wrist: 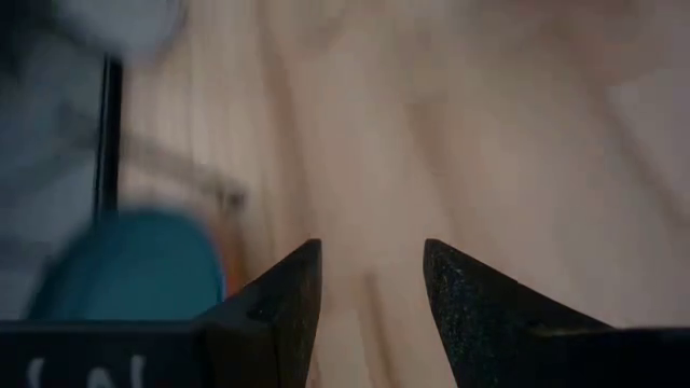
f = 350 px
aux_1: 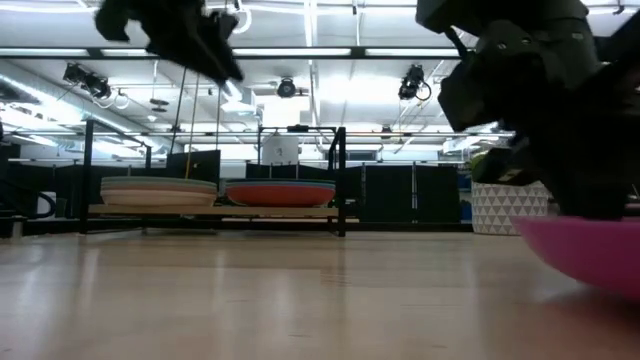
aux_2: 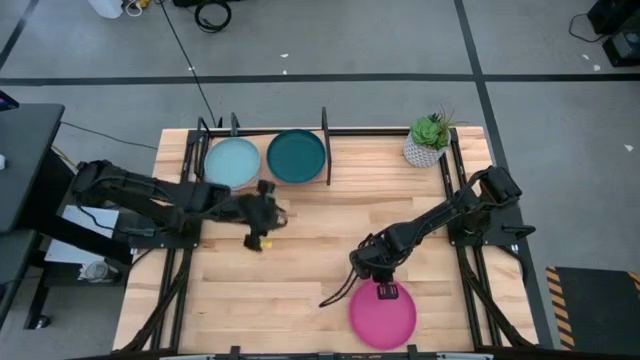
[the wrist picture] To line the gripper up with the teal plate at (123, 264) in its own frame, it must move 97 mm down.
